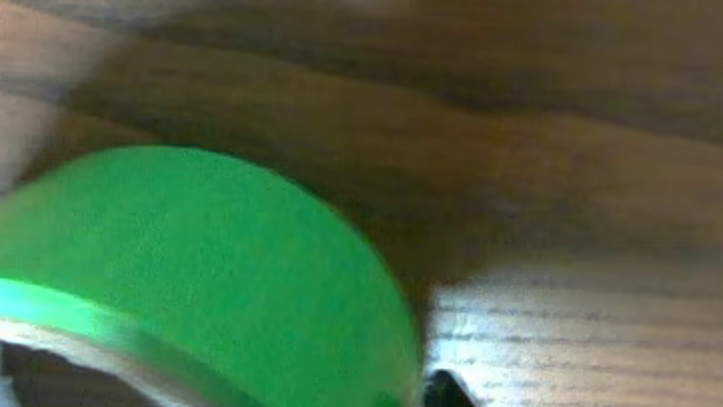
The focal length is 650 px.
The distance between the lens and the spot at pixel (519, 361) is 11.5 centimeters.
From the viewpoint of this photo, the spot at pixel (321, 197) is 10.8 centimeters away.
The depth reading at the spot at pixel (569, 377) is 11.5 centimeters.
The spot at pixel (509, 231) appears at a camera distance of 10.7 centimeters.
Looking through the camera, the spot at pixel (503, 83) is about 9.9 centimeters away.
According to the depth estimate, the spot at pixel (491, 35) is 9.7 centimeters from the camera.
